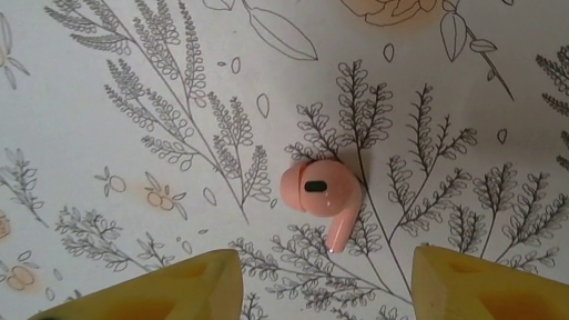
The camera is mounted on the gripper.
For the fingertips to be even with the earbud, the arm must advance 0.9 in.
To line the gripper up with the earbud in its own frame, it must move 0.2 in up.
